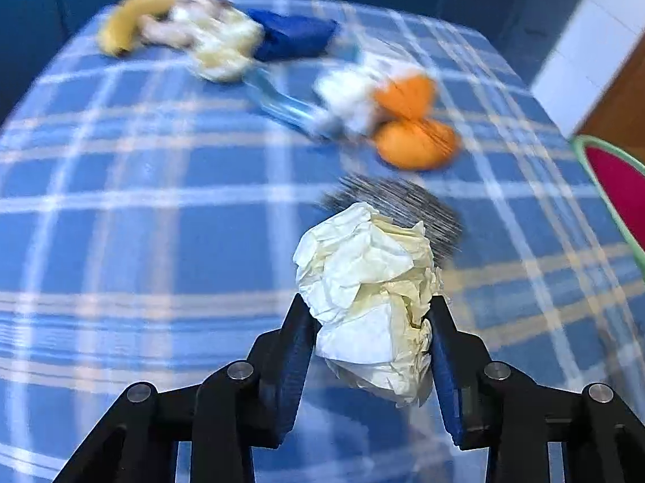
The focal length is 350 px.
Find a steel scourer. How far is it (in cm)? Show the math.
Position in the image: (409, 209)
Opposite edges: (339, 183), (460, 240)
Size in pixels = sqrt((460 - 339)**2 + (240 - 183)**2) = 134 px
Real size ~ 7.0 cm
Distance from the camera = focal length * real size / size in pixels = 350 * 7.0 / 134 = 18.3 cm
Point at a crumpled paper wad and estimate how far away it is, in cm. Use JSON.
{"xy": [370, 285], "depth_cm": 9.9}
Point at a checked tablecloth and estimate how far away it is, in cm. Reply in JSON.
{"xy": [126, 223], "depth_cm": 15.9}
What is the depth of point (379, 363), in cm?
8.9
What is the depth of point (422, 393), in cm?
9.5
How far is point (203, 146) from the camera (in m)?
0.20
